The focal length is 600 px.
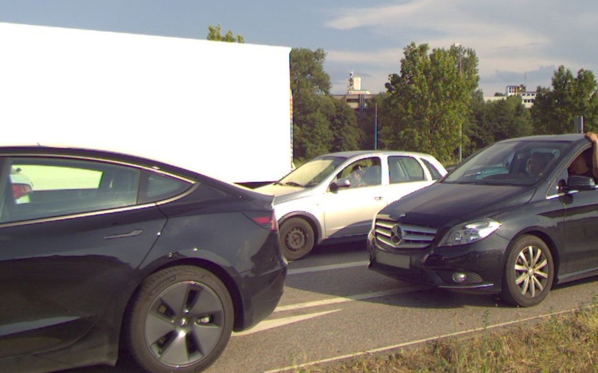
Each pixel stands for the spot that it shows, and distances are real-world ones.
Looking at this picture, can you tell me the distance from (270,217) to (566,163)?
3847 millimetres

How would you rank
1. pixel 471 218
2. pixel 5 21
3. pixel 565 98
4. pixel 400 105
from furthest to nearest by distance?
pixel 565 98, pixel 400 105, pixel 5 21, pixel 471 218

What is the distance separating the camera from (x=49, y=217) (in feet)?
16.3

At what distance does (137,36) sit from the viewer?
1040 centimetres

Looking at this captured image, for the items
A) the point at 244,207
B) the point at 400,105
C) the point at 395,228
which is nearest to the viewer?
the point at 244,207

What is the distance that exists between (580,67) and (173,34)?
44.3 meters

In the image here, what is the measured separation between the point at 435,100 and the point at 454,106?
1.92m

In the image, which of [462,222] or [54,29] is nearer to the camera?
[462,222]

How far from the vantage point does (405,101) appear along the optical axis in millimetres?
43692

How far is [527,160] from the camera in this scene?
7.05 meters

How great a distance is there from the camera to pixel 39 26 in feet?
32.0

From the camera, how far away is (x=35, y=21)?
9711mm

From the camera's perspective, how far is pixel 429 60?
4149 centimetres

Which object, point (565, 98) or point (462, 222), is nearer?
point (462, 222)

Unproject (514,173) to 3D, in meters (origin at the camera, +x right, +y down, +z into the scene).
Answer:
(2.65, -0.16, 7.27)

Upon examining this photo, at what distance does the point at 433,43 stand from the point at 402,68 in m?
2.74

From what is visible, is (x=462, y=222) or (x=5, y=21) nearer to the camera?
(x=462, y=222)

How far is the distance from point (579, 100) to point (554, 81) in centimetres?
361

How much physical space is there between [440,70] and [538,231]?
35.4 meters

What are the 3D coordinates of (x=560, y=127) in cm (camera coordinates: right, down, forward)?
(2067, -448, 4619)

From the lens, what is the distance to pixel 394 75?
4146cm

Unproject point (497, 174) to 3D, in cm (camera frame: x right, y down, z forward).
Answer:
(246, -14, 734)

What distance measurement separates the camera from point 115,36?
33.7 ft
